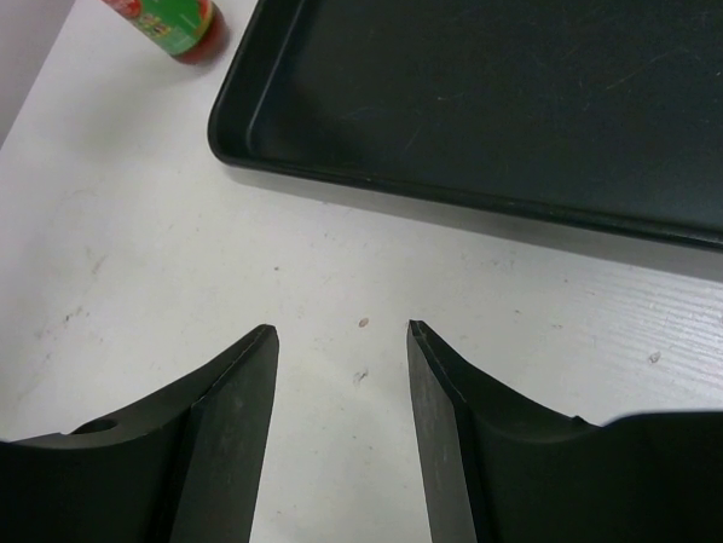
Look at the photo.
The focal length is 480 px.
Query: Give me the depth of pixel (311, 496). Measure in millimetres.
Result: Roughly 236 millimetres from the viewpoint.
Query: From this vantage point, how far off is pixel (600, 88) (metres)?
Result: Looks like 0.222 metres.
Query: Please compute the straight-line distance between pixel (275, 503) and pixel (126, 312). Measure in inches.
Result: 7.3 inches or so.
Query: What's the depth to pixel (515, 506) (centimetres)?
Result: It's about 5.6 centimetres away.
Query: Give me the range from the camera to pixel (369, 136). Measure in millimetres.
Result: Somewhere near 280 millimetres.
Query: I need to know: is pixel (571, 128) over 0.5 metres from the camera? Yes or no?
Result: no
